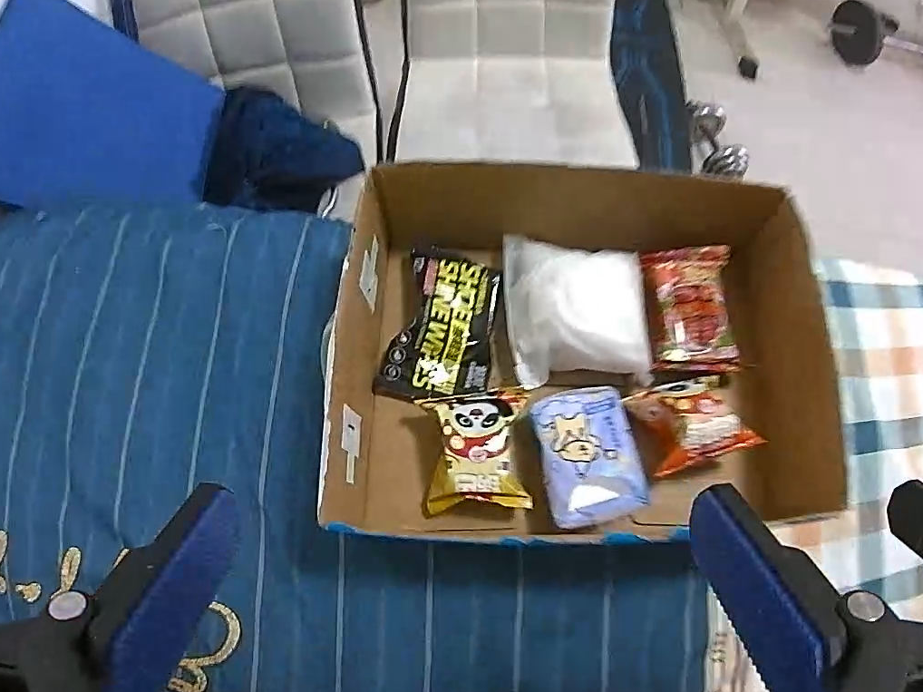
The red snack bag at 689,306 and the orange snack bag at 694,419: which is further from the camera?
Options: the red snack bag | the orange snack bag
the red snack bag

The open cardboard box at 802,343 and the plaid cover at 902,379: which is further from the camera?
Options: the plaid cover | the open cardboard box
the plaid cover

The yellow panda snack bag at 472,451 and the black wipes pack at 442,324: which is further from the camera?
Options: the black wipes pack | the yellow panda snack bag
the black wipes pack

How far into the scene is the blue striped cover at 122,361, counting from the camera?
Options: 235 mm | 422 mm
422 mm

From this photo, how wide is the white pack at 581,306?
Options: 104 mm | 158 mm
104 mm

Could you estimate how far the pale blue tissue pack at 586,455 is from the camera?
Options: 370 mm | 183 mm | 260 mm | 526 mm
370 mm

